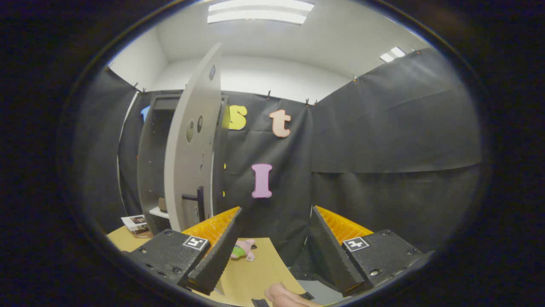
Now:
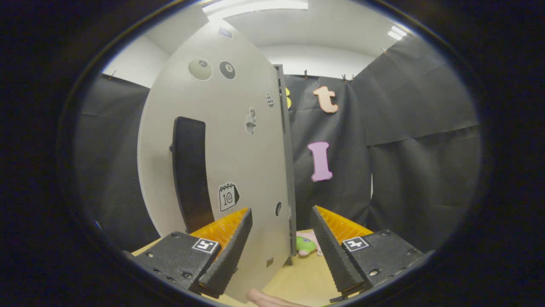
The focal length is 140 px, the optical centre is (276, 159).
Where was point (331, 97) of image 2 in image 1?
[286, 121]
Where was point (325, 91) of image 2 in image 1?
[281, 115]
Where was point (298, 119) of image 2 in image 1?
[248, 139]
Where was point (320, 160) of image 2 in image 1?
[261, 180]
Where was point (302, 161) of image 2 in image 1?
[245, 178]
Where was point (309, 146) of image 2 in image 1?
[252, 166]
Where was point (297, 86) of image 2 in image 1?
[256, 107]
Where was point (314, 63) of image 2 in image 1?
[286, 83]
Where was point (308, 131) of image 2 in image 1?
[255, 152]
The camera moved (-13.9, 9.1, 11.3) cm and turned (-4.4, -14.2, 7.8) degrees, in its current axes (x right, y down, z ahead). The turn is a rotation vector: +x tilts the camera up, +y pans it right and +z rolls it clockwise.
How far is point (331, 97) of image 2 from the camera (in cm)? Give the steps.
Same point in image 1: (286, 121)
Lens distortion: too large to triangulate
Depth ≈ 97.9 cm
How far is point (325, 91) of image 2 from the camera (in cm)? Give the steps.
Same point in image 1: (281, 115)
Lens distortion: too large to triangulate
Depth ≈ 98.0 cm
